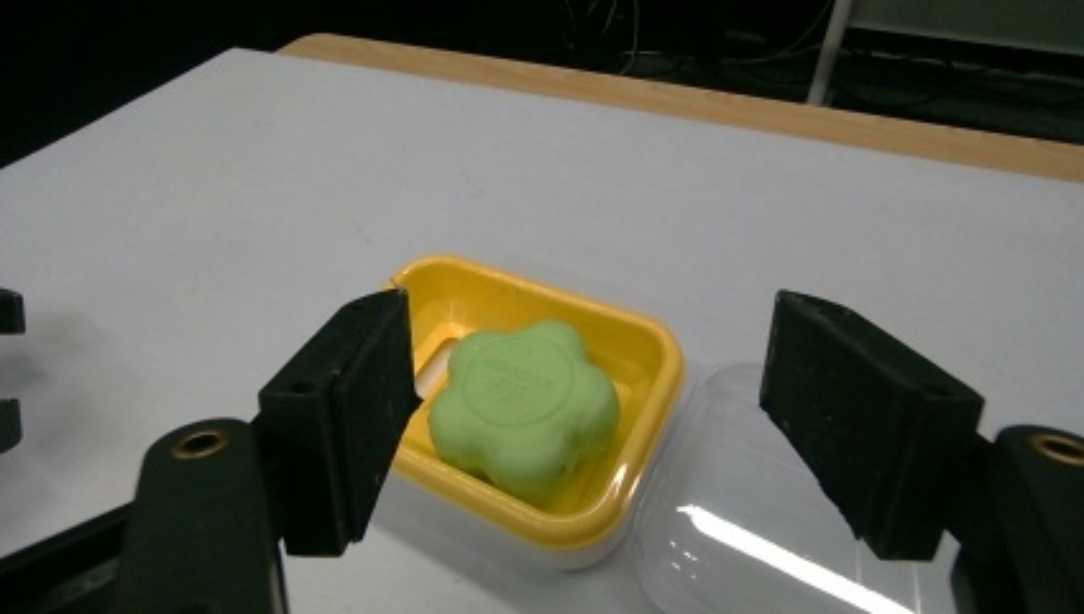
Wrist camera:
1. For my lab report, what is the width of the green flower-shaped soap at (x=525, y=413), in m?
0.061m
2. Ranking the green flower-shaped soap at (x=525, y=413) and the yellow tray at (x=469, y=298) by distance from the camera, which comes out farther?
the yellow tray
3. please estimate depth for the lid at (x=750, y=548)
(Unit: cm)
18.6cm
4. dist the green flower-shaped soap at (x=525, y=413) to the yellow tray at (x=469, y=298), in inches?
3.3in
